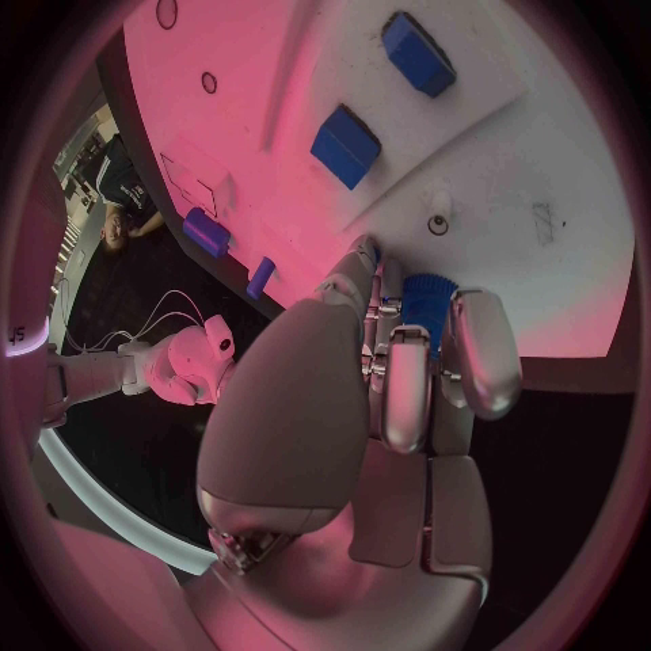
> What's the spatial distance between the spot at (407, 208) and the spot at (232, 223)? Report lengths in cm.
19.2
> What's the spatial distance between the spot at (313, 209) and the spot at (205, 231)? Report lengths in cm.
16.4
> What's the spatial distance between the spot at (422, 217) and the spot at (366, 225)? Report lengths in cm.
3.6
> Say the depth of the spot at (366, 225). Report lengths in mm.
107
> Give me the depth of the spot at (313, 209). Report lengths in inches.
4.5
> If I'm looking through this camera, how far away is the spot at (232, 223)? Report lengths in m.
0.186
